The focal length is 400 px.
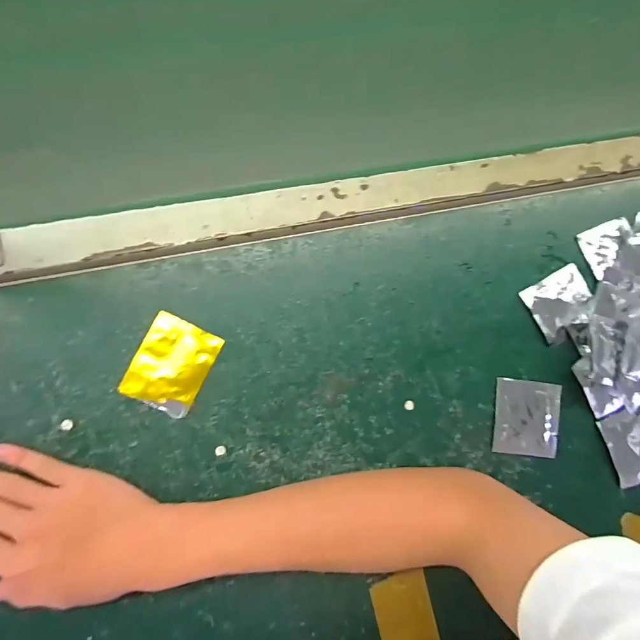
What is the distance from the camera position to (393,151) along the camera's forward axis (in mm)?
927

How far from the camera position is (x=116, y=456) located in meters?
0.332

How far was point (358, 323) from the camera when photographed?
0.367 metres

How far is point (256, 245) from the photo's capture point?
36.4 centimetres

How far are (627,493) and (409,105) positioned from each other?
2.629 ft

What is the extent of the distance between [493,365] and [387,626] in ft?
0.808

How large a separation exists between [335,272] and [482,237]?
0.498 ft

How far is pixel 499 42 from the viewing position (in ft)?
2.557

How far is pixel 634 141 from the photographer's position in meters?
0.409

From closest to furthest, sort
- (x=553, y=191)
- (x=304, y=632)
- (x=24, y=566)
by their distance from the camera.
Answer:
(x=24, y=566), (x=304, y=632), (x=553, y=191)

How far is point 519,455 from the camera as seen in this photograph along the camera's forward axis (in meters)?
0.378

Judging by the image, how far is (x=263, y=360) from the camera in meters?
0.353

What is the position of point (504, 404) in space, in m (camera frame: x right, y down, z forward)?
(0.176, 0.080, 0.379)

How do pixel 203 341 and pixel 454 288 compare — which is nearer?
pixel 203 341

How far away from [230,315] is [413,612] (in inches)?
11.97

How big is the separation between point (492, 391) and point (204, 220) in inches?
12.23

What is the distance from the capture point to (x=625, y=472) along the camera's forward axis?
0.385 metres

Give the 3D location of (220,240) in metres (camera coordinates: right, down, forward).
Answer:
(-0.090, -0.072, 0.360)

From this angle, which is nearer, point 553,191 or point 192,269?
point 192,269

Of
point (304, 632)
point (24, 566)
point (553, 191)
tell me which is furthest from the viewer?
point (553, 191)

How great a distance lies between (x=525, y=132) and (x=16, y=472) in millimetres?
1096

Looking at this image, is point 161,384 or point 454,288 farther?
point 454,288

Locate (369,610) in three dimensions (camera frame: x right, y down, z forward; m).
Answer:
(0.043, 0.249, 0.348)
